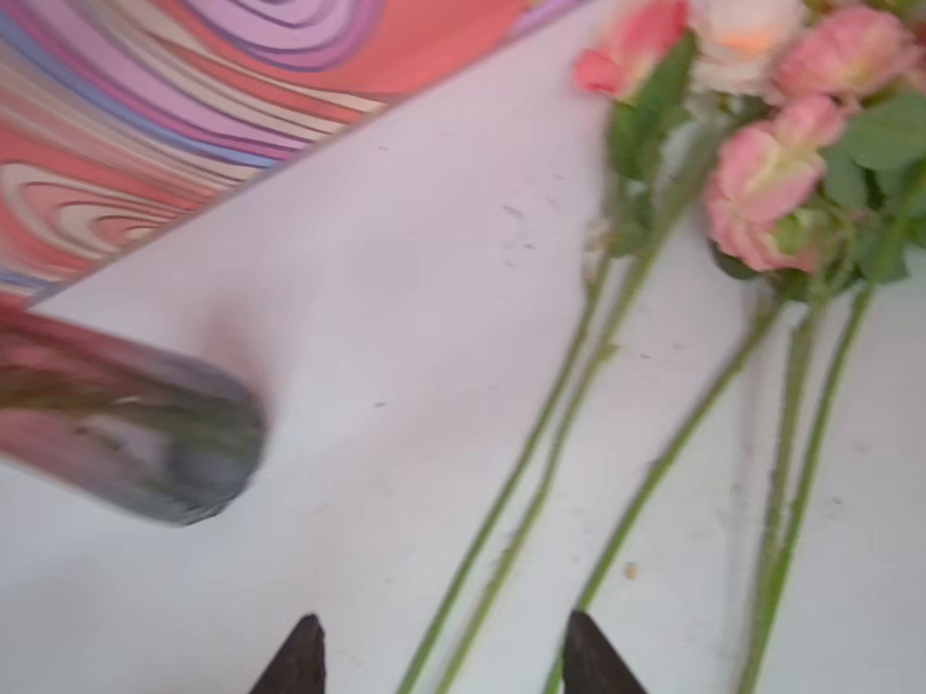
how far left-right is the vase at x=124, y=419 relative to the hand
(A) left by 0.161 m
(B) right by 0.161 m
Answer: A
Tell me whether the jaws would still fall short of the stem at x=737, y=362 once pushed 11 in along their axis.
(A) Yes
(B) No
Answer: B
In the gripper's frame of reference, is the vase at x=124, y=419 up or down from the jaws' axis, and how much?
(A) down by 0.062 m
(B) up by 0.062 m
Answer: A
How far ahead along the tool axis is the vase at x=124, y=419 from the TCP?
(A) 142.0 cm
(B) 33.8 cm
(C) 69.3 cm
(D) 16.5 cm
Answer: D
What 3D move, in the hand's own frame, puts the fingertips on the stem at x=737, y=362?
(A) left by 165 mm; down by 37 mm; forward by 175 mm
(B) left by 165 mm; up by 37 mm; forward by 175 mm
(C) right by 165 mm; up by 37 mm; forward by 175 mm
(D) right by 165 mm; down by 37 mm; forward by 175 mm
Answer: D
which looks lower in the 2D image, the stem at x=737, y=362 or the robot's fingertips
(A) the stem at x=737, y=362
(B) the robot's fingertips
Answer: B
